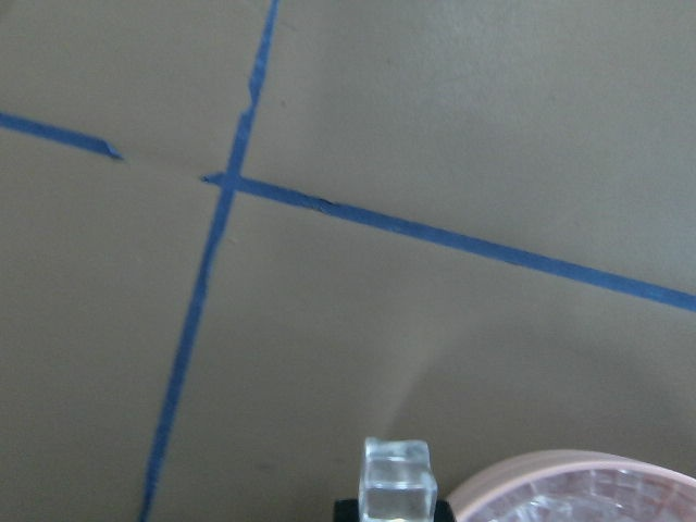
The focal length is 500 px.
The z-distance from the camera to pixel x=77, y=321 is 0.332 metres.
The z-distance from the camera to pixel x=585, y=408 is 0.315 metres.
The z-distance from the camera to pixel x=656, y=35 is 0.321 metres.
